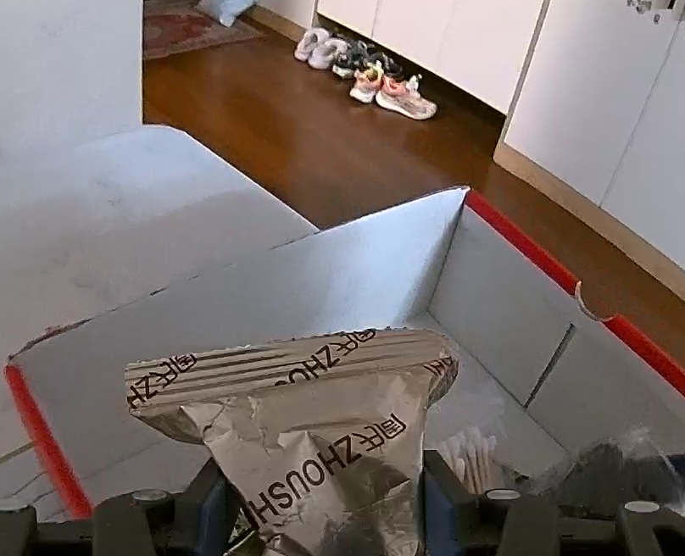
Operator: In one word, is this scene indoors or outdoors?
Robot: Indoors
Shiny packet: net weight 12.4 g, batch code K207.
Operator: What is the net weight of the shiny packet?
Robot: The net weight of the shiny packet is 12.4 g.
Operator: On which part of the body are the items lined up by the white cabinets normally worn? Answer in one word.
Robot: Feet
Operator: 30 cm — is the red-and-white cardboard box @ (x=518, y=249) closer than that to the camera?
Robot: No
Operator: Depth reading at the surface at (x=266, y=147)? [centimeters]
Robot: Estimated at 198 cm.
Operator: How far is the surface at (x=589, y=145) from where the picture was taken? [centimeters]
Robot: 183 cm, roughly.
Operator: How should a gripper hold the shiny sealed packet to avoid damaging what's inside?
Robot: Gently, without squeezing hard
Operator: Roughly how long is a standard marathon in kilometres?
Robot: About 42 kilometres
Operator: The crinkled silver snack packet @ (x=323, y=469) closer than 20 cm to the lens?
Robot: Yes
